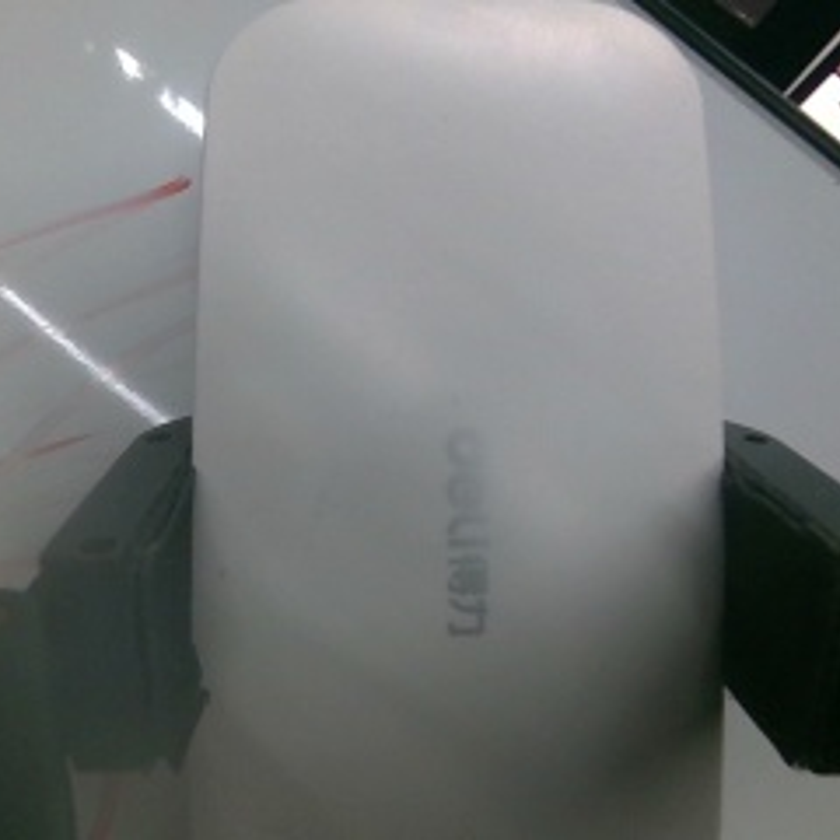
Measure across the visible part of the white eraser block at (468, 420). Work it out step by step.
Actual size ~ 5.9 cm
Opposite edges: (197, 420), (719, 420)
Size in the image = 719 - 197 = 522 px
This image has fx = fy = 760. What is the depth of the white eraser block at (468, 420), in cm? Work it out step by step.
Depth = focal length * actual size / size in the image = 760 * 5.9 / 522 = 8.6 cm
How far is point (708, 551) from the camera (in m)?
0.085
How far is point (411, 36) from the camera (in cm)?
8.9
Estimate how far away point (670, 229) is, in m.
0.088
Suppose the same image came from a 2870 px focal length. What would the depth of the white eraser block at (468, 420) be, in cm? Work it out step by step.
Depth = focal length * actual size / size in the image = 2870 * 5.9 / 522 = 32.4 cm
